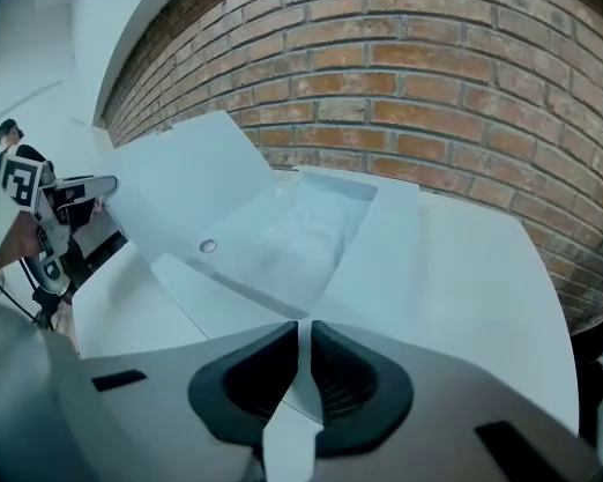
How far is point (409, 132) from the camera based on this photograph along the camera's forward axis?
11.23 inches

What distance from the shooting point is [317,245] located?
0.798ft

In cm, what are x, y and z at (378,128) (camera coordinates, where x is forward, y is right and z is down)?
(31.2, 16.2, -23.9)

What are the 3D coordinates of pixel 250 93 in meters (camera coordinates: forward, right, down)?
(0.382, -0.144, -0.406)

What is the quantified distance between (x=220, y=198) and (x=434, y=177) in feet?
1.452

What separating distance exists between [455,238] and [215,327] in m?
0.355

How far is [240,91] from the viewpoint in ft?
1.280

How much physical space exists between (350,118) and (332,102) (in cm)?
5.6

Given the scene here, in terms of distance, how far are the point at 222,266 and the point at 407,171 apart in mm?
411

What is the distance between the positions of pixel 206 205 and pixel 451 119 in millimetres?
481

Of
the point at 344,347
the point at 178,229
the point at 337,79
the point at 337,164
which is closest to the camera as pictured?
the point at 344,347

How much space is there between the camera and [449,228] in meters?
0.253

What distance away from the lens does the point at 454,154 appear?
0.853ft

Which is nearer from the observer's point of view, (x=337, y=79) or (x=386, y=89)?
(x=386, y=89)

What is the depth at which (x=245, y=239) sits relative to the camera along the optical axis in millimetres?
264

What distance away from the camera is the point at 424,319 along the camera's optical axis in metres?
0.162

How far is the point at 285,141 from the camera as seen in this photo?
0.437 meters

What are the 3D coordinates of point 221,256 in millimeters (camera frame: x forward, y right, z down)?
(245, -119, 22)

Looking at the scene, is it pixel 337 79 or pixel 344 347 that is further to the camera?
pixel 337 79

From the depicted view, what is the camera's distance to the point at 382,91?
260mm

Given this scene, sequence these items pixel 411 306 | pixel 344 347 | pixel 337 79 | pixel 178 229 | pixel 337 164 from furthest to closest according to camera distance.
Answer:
1. pixel 337 164
2. pixel 337 79
3. pixel 178 229
4. pixel 411 306
5. pixel 344 347

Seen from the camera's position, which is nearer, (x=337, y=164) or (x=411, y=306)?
(x=411, y=306)

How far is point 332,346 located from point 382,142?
0.398m
